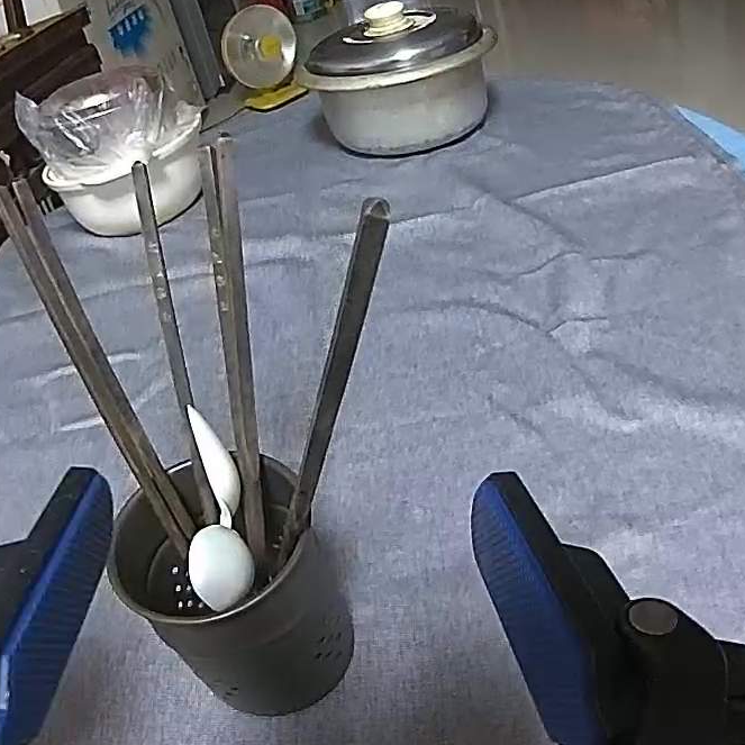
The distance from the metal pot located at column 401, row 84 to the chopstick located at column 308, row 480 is 50.9 centimetres.
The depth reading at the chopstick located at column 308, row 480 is 20.7 centimetres.
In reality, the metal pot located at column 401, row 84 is 19.3 centimetres wide.
